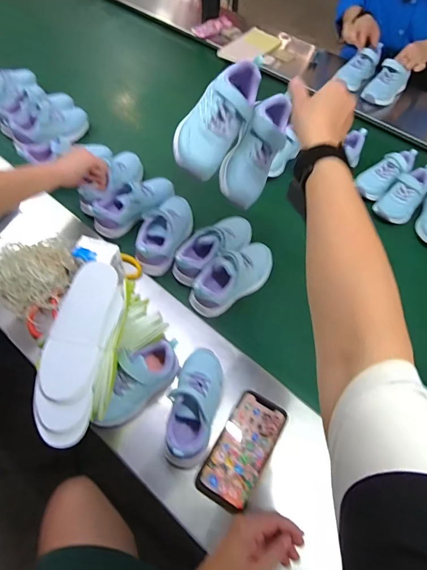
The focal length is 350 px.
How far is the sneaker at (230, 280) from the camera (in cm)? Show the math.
Opposite edges: (190, 305), (270, 250)
True size across the view: about 18.1 cm
Size in pixels = sqrt((270 - 190)^2 + (305 - 250)^2) = 97 px
Depth = focal length * true size / size in pixels = 350 * 18.1 / 97 = 65.3 cm
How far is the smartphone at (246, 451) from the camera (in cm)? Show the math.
Opposite edges: (270, 401), (214, 502)
True size across the view: about 16.6 cm
Size in pixels = sqrt((270 - 214)^2 + (502 - 401)^2) = 115 px
Depth = focal length * true size / size in pixels = 350 * 16.6 / 115 = 50.5 cm
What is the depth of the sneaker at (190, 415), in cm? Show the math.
Opposite edges: (207, 349), (175, 466)
True size across the view: about 17.5 cm
Size in pixels = sqrt((207 - 175)^2 + (466 - 349)^2) = 121 px
Depth = focal length * true size / size in pixels = 350 * 17.5 / 121 = 50.6 cm
